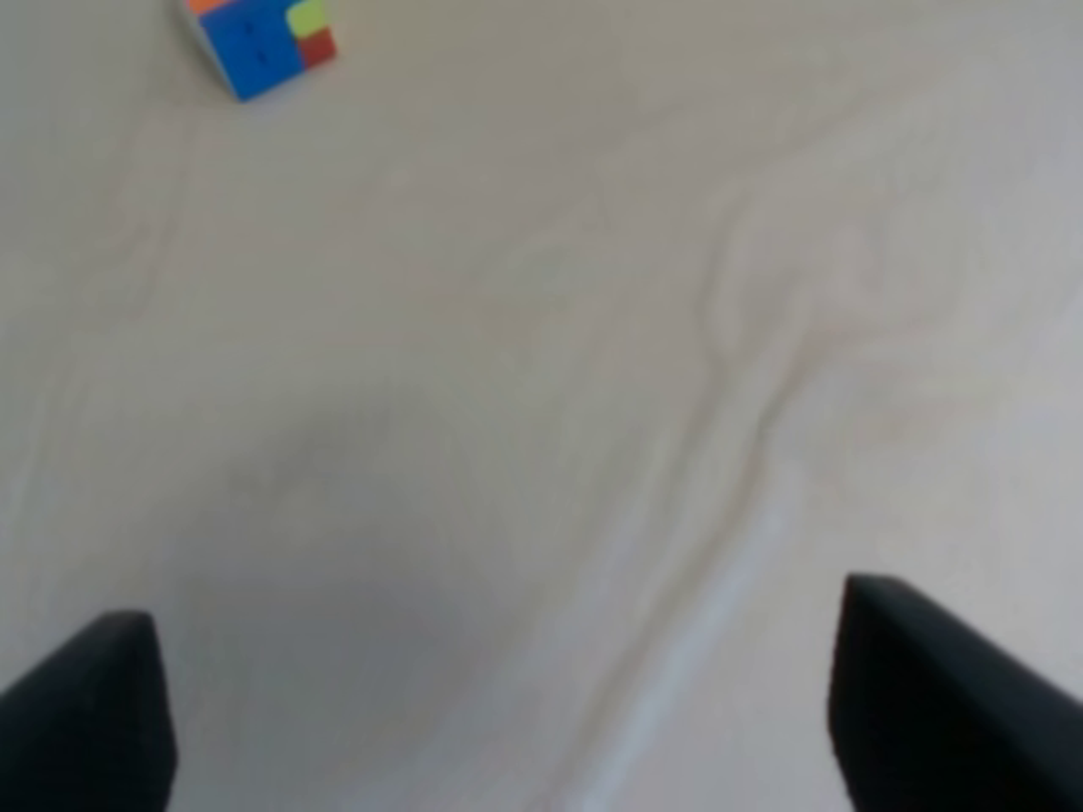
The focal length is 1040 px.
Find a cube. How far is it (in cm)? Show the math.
Position in the image: (259, 38)
Edge pixels: (207, 50), (335, 50)
Span in the image = 335 - 207 = 128 px
Physical span ≈ 6.1 cm
Depth = focal length · physical span / span in the image = 1040 · 6.1 / 128 = 49.6 cm
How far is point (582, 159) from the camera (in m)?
0.47
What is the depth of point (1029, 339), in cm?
40.9
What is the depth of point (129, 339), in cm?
43.9
